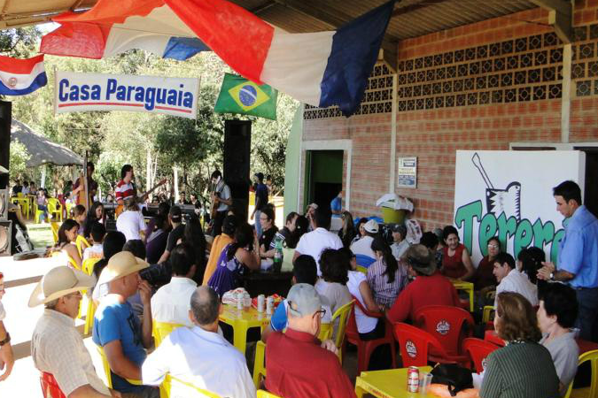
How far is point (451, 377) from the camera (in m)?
3.240
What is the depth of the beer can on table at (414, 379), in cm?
326.0
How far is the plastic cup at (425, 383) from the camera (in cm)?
332.8
